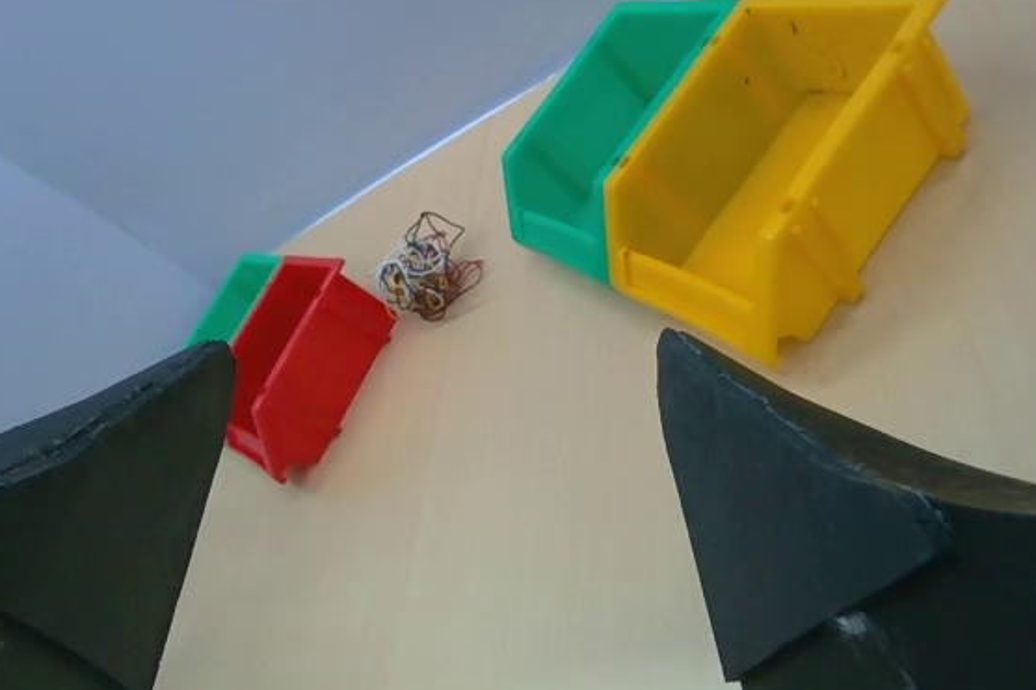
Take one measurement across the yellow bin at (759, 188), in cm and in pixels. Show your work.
Physical span ≈ 13.0 cm
Edges: (689, 74), (893, 217)
Span in the image = √((893 − 689)² + (217 − 74)²) = 249 px
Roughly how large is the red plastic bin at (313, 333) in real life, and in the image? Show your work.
Physical span ≈ 17.4 cm
Edges: (249, 456), (344, 277)
Span in the image = √((344 − 249)² + (456 − 277)²) = 203 px
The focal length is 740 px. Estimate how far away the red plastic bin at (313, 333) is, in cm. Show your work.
Distance = focal length × physical span ÷ span in the image = 740 × 17.4 ÷ 203 = 63.4 cm
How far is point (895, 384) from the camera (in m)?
0.317
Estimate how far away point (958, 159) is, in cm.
35.6
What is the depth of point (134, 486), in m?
0.105
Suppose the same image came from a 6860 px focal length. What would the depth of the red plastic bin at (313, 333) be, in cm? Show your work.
Distance = focal length × physical span ÷ span in the image = 6860 × 17.4 ÷ 203 = 588.0 cm
